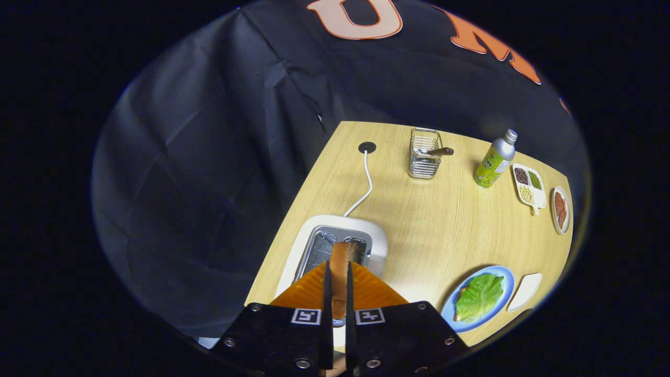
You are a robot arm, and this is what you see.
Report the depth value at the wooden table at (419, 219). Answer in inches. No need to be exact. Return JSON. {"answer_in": 14}
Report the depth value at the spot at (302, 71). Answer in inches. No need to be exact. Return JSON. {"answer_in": 22}
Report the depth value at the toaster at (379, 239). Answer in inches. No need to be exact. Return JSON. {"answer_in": 8}
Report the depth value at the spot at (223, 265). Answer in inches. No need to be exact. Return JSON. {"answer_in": 22}
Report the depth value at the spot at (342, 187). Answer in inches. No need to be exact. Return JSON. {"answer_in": 18}
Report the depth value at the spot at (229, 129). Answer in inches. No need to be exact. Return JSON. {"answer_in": 21}
